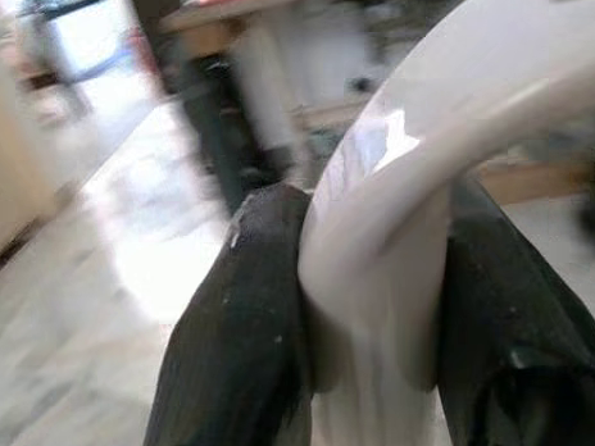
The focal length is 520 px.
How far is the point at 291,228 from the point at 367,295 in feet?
0.050

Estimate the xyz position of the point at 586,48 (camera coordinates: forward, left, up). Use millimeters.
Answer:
(62, -35, 21)

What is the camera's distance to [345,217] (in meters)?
0.060

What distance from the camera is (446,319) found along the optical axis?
0.226 feet

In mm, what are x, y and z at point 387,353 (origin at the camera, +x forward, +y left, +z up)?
(70, -12, -17)

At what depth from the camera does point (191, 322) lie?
0.203 ft

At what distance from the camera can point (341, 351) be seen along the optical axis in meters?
0.070

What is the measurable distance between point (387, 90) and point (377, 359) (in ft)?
0.116

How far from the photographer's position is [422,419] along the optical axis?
8.3 centimetres

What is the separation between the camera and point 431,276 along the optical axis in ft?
0.210

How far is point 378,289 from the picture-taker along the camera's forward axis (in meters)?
0.063

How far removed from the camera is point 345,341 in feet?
0.225

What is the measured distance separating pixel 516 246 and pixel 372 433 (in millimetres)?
38

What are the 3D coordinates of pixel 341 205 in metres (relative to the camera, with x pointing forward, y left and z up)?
(0.061, -0.005, 0.002)

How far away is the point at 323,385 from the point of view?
0.076 m
